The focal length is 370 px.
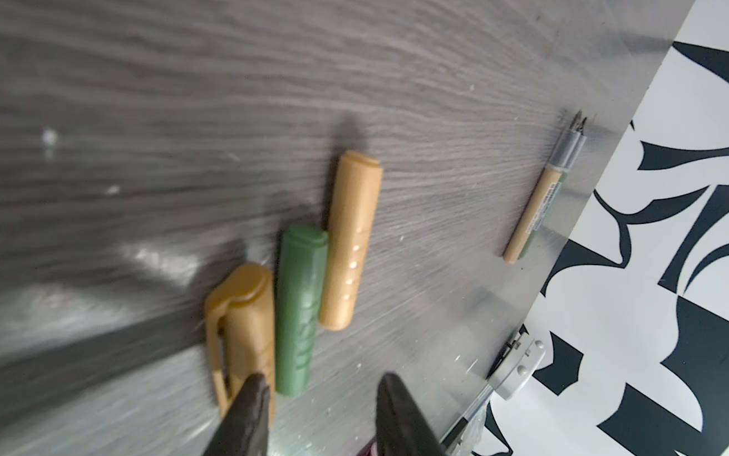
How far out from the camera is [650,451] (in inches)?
28.33

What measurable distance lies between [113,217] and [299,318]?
0.057 meters

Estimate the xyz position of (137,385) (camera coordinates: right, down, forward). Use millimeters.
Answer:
(-54, 35, 87)

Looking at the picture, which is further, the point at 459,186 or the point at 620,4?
the point at 620,4

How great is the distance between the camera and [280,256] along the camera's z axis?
0.105 m

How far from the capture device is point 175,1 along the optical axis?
54mm

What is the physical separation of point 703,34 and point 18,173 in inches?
31.90

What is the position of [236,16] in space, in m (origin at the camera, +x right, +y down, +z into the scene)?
(-0.023, -0.036, 0.063)

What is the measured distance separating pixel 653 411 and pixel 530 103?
2.321 feet

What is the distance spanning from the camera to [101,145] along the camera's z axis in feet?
0.182

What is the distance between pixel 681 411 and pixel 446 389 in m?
0.488

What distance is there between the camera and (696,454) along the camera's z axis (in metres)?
0.685

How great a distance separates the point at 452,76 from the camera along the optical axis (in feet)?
0.432

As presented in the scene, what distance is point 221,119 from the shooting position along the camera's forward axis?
7.0cm

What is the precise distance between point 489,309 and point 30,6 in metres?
0.420

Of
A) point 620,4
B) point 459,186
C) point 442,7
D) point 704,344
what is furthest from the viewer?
point 704,344

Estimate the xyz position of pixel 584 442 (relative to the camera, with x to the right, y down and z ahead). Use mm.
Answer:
(391, 359, 778)

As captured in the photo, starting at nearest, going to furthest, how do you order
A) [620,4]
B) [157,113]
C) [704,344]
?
[157,113] → [620,4] → [704,344]

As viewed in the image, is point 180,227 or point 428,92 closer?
point 180,227

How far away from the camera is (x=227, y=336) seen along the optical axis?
0.092 m

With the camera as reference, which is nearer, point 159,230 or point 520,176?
point 159,230

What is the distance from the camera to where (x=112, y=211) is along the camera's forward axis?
0.204 ft

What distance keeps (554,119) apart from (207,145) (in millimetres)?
256
